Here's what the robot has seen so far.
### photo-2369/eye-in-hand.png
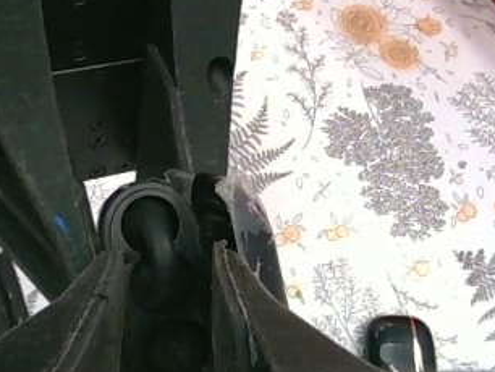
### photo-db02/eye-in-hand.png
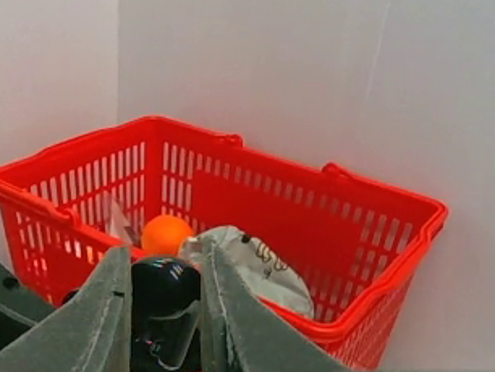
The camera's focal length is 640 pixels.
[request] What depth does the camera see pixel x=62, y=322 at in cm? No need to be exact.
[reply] 9 centimeters
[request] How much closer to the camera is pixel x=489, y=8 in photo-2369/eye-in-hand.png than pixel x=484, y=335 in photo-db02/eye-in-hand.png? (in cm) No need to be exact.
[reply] 22 centimeters
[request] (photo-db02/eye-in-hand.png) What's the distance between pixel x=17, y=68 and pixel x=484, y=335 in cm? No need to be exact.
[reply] 69 centimeters
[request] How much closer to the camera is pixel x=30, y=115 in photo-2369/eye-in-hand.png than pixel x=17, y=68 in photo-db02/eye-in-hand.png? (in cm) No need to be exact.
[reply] 70 centimeters
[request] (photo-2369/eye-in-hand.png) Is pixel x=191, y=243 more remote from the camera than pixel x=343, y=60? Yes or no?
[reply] no
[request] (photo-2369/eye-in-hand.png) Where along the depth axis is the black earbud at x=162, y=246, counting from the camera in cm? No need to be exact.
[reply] 16 centimeters
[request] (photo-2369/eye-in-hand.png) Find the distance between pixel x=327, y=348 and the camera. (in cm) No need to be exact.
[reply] 9 centimeters
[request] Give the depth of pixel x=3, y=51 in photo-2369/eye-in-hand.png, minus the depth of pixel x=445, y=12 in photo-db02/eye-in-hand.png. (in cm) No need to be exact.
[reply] -56 centimeters
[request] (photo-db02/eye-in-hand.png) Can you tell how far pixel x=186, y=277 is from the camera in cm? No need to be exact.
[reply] 15 centimeters
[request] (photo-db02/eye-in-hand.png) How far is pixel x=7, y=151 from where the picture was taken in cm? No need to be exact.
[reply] 88 centimeters
